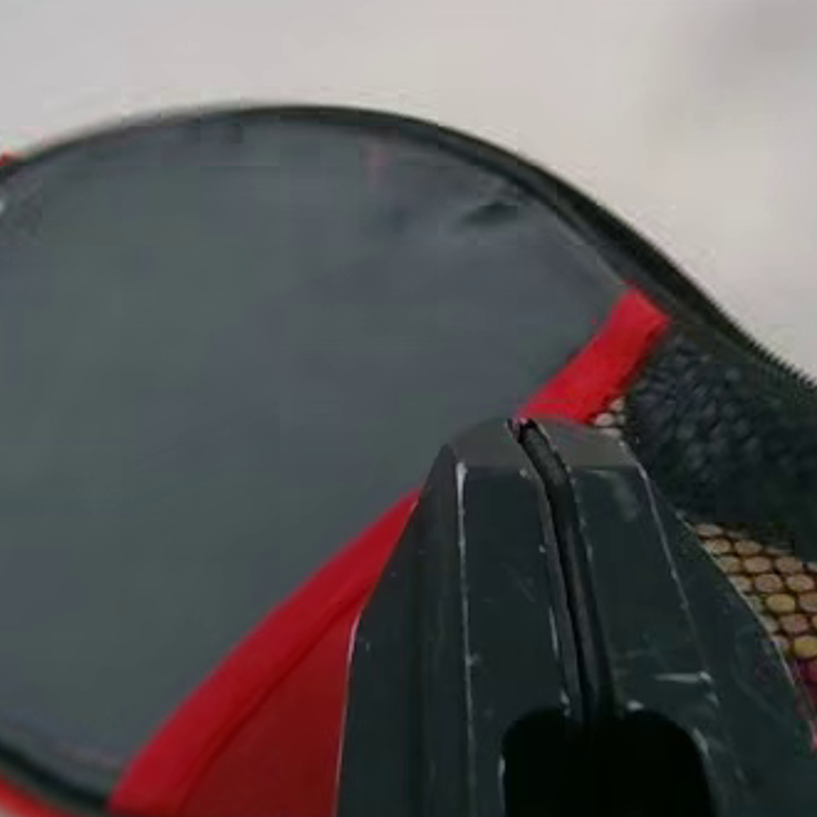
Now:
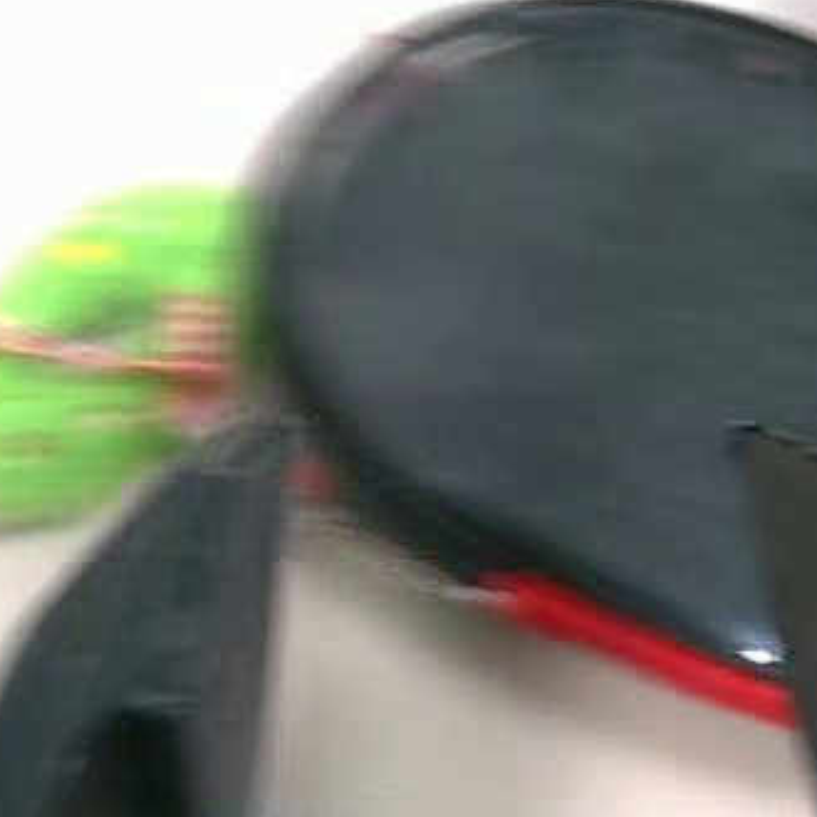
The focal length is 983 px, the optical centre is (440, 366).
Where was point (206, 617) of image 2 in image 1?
on the gripper
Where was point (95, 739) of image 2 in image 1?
on the gripper
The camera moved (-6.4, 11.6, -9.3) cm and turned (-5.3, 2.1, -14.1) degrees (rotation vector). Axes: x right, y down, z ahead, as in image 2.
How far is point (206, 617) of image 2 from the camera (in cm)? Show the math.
Same point in image 1: it moves with the camera, so can't triangulate
Depth by eye ≈ 6.7 cm
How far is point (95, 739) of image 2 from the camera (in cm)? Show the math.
Same point in image 1: it moves with the camera, so can't triangulate
Depth by eye ≈ 6.0 cm
